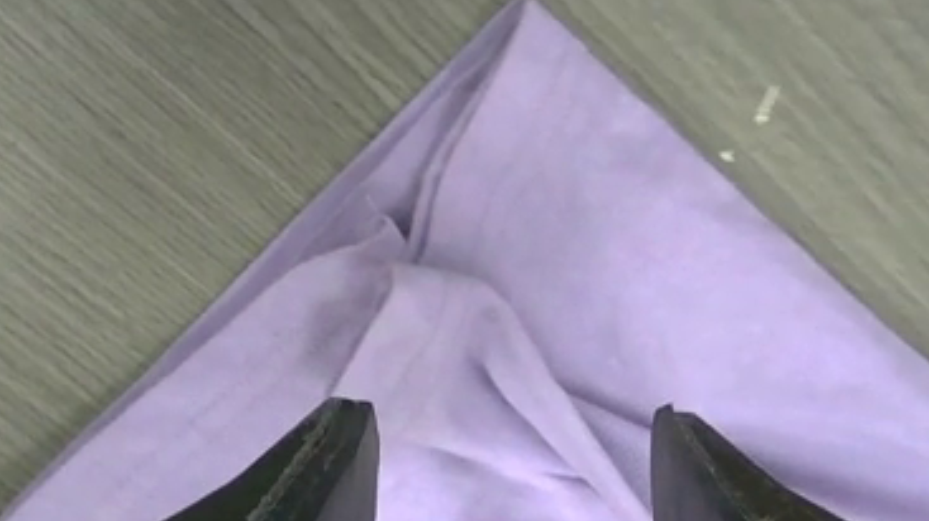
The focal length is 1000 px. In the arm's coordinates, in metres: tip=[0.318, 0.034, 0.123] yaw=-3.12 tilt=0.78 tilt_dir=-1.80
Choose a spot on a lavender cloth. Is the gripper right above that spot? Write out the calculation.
Lavender cloth: at (527, 271)
Spot straight below the gripper: (420, 337)
Error right in the picture: about 0.028 m
Error up in the picture: about 0.014 m
Picture right, in the arm's axes = (cos(yaw), sin(yaw)) = (cos(-3.12), sin(-3.12)) = (-1.000, -0.022)
Picture up, in the arm's axes = (-sin(yaw), cos(yaw)) = (0.022, -1.000)
Move = error right * picture right + error up * picture up = 0.028 * (-1.000, -0.022) + 0.014 * (0.022, -1.000) = (-0.028, -0.015) m
New position = tip + move = (0.318, 0.034) + (-0.028, -0.015) = (0.290, 0.019) m
Length of the move = sqrt((-0.028)^2 + (-0.015)^2) = 0.032 m
Lined up (within 0.02 m)? 0.032 >= 0.02, so no
